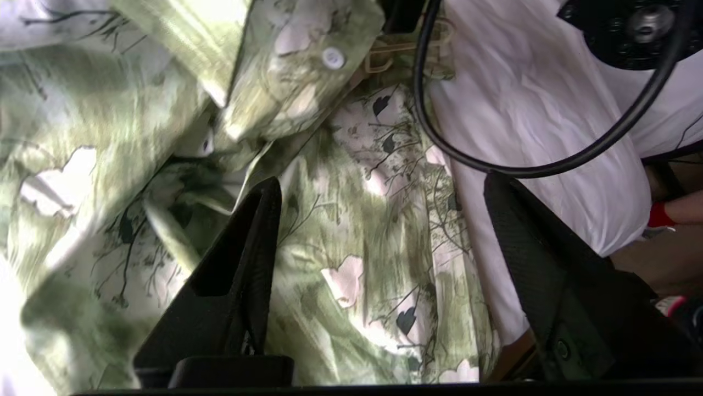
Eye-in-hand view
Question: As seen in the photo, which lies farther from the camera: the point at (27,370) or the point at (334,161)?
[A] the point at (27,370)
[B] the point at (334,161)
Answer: B

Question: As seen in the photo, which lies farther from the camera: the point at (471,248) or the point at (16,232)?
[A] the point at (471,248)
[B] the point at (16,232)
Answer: A

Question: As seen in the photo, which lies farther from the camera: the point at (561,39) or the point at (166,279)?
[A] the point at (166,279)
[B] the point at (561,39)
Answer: B

